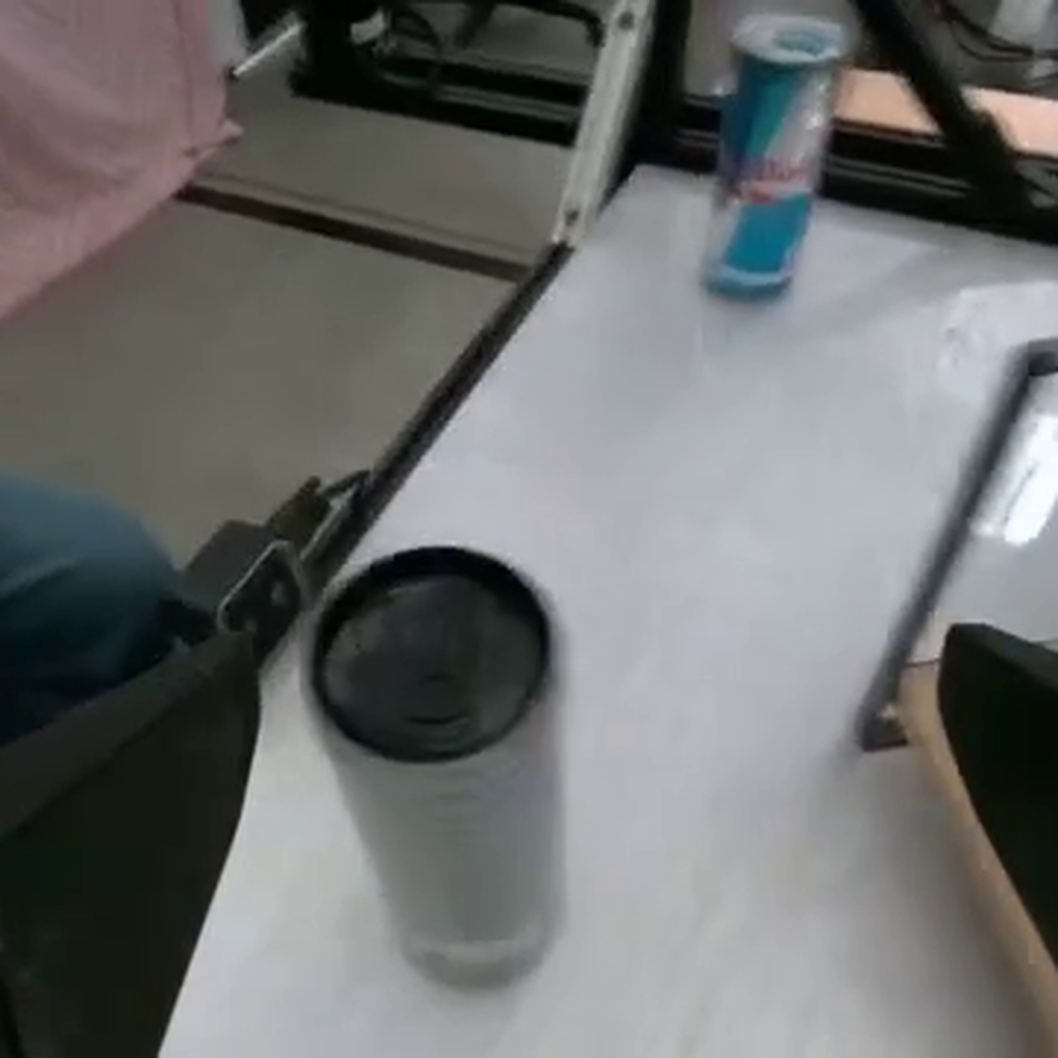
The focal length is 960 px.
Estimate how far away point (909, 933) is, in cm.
30.9
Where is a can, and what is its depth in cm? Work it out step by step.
Pixel: (789, 45)
Endpoints: (720, 147), (822, 164)
Apparent size = sqrt((822 - 720)^2 + (164 - 147)^2) = 103 px
Real size: about 5.0 cm
Depth = focal length * real size / apparent size = 960 * 5.0 / 103 = 46.6 cm
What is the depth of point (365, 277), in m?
1.839
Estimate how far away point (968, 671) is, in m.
0.102
